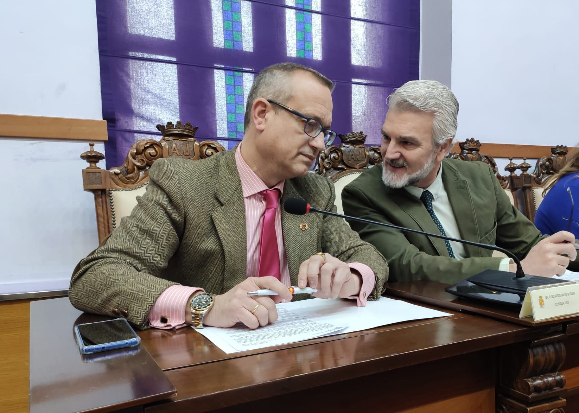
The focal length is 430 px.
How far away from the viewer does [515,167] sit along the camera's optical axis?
2.31 meters

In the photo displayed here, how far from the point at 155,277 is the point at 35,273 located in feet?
4.50

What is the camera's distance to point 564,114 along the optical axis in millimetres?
3391

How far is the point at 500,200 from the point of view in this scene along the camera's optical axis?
162cm

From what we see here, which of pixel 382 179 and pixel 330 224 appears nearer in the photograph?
pixel 330 224

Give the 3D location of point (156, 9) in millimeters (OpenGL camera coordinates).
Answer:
(-699, 1034, -2252)

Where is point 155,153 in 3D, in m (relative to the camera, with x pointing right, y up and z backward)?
(-0.50, 0.20, -1.60)

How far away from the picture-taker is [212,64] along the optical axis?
2.41m

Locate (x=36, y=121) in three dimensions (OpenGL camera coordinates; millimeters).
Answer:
(-1129, 378, -1917)

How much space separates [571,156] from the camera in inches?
75.7

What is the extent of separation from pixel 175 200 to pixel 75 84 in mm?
1367

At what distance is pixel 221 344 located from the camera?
65 cm

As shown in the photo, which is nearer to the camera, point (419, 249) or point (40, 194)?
point (419, 249)

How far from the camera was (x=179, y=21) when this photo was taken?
2.31m

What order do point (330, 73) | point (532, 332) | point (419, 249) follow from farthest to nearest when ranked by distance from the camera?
point (330, 73) > point (419, 249) > point (532, 332)

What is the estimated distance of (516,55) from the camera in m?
3.15

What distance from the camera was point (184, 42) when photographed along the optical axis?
2329 millimetres

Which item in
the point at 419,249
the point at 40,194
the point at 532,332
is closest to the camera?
the point at 532,332

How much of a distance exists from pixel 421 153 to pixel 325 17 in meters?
1.62

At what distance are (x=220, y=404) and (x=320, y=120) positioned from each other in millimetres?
886

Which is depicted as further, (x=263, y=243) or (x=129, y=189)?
(x=129, y=189)

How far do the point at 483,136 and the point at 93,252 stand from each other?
2.90 meters

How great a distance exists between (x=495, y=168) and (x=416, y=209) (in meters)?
1.04
